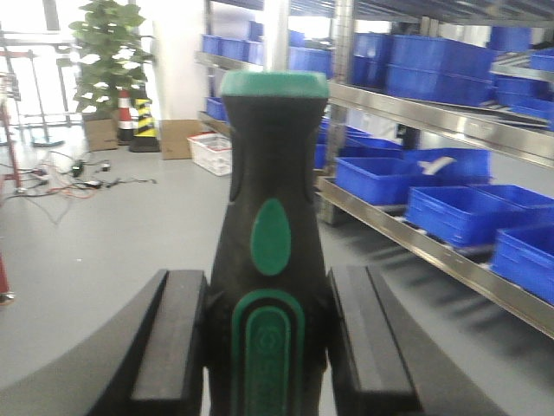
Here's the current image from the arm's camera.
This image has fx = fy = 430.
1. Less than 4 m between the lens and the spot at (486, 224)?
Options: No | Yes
Yes
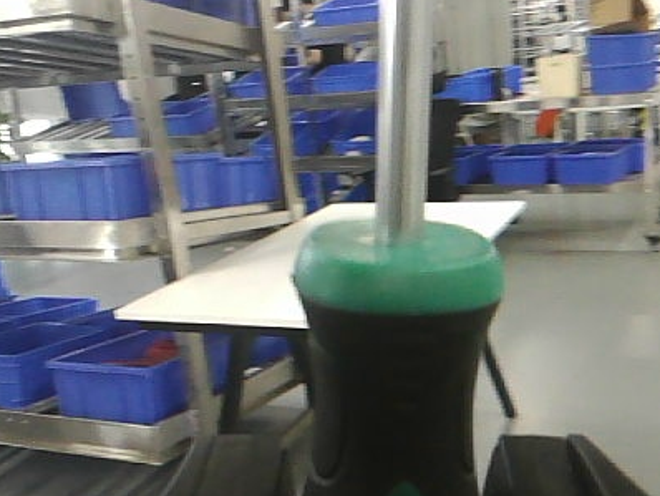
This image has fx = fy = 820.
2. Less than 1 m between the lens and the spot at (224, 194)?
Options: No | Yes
No
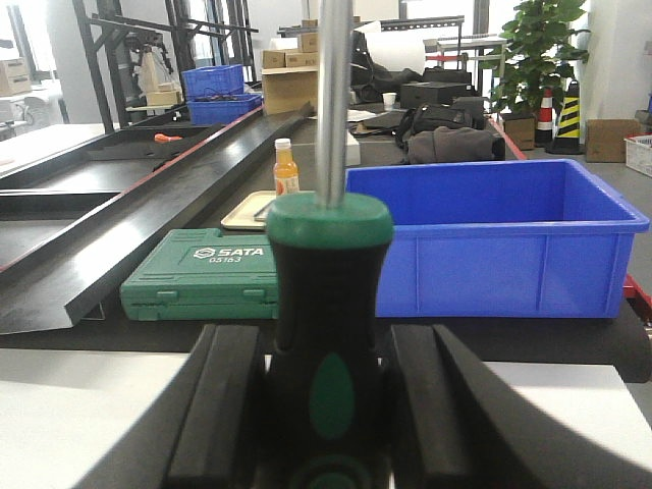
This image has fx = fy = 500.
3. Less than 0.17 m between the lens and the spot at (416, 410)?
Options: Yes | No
Yes
